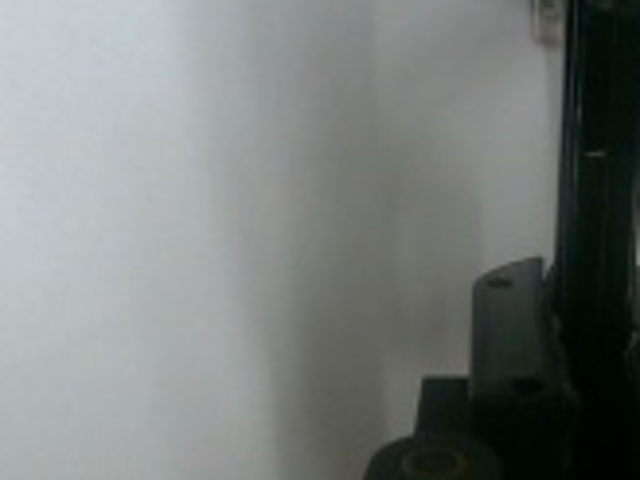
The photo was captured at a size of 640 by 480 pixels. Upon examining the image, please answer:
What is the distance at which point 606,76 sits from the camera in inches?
3.08

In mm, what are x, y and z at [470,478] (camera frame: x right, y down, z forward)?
(13, 20, 70)

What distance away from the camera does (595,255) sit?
0.269 feet

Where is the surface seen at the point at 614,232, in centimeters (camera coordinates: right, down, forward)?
(2.9, -0.1, 8.1)

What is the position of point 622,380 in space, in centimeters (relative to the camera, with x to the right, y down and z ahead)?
(3.1, 1.4, 8.2)

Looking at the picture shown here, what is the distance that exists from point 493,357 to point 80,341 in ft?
0.404

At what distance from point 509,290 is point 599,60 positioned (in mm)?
33

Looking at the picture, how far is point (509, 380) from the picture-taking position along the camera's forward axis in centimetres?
7.9

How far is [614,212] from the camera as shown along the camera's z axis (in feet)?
0.265

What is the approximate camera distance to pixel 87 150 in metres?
0.180

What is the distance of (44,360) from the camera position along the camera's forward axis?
18.9cm

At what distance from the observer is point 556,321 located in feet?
0.289

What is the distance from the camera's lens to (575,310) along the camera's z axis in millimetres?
84

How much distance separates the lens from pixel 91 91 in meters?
0.178
